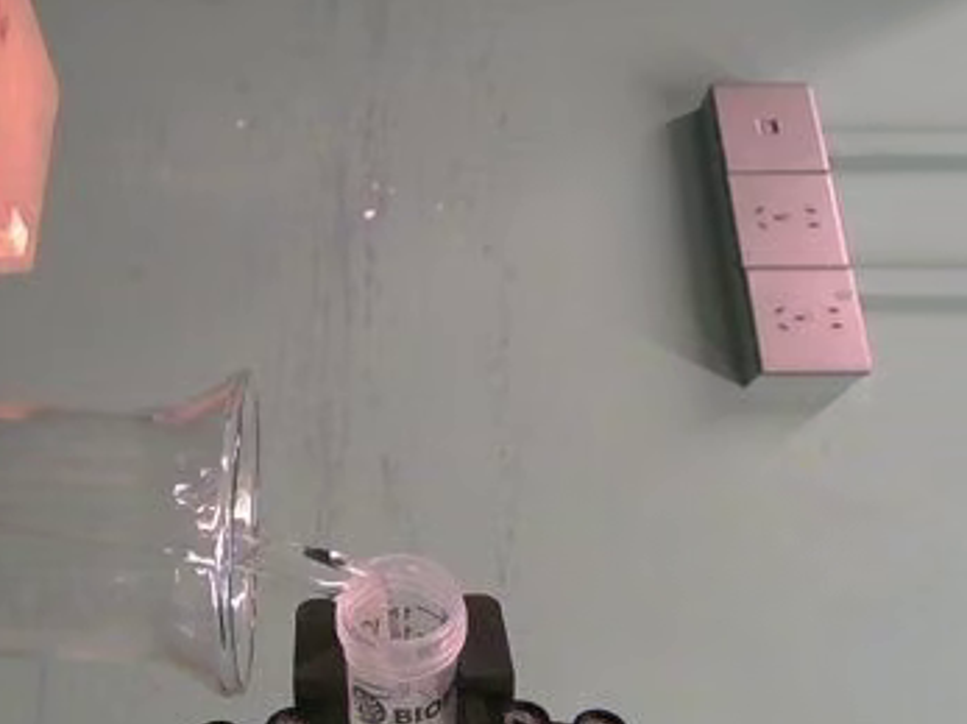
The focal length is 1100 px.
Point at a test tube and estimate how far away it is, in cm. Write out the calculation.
Pixel: (399, 608)
Endpoints: (352, 704), (452, 704)
Span in pixels = 452 - 352 = 100 px
Physical span: about 1.3 cm
Distance = focal length * physical span / span in pixels = 1100 * 1.3 / 100 = 14.3 cm
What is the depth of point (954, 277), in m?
0.862
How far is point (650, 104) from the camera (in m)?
0.918
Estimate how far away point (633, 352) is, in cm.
82.6
